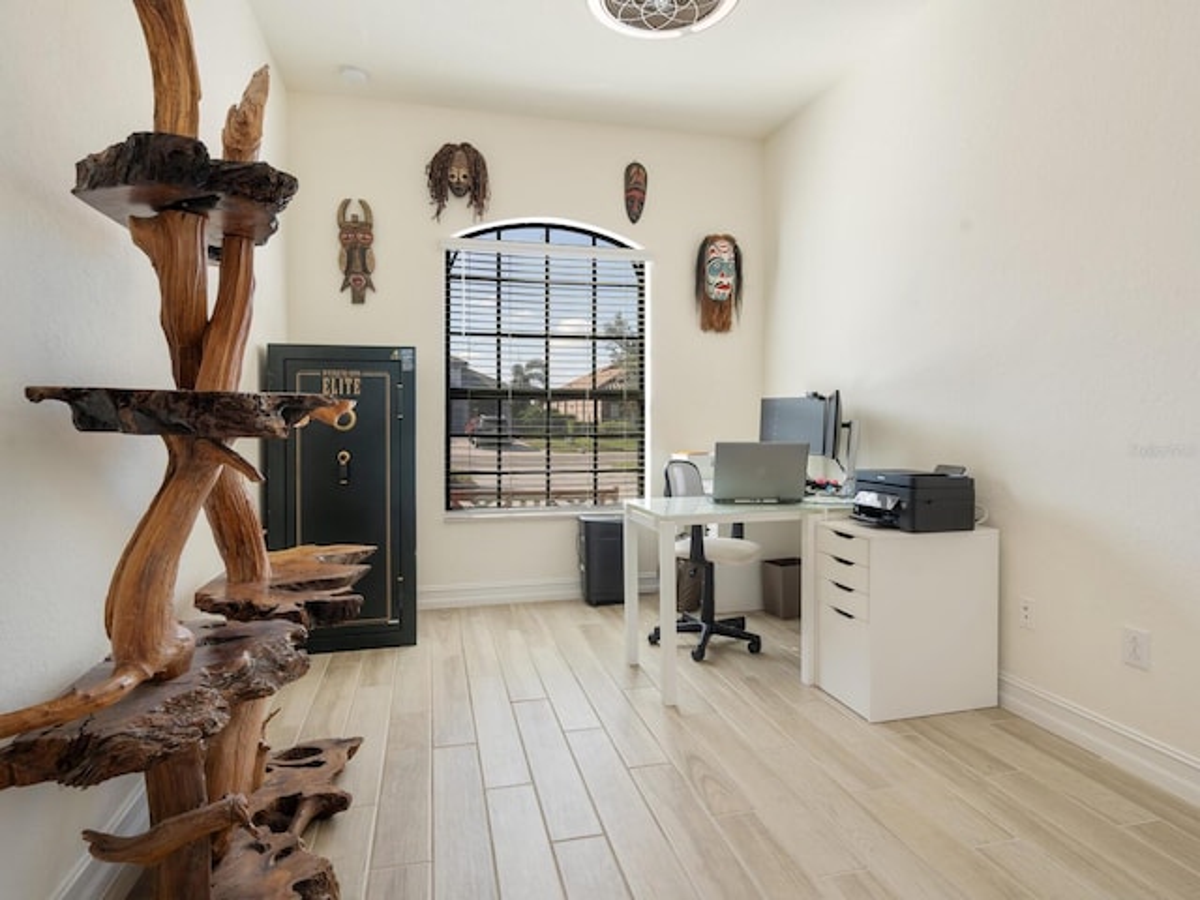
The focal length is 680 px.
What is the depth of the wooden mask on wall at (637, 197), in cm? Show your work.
Edges: (635, 161), (635, 224)
Real size ≈ 41.9 cm
Size in the image = 224 − 161 = 63 px
Depth = focal length × real size ÷ size in the image = 680 × 41.9 ÷ 63 = 452.3 cm
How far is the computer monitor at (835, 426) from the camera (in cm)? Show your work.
Edges: (839, 390), (835, 462)
Real size ≈ 38.3 cm
Size in the image = √((839 − 835)² + (462 − 390)²) = 72 px
Depth = focal length × real size ÷ size in the image = 680 × 38.3 ÷ 72 = 361.7 cm
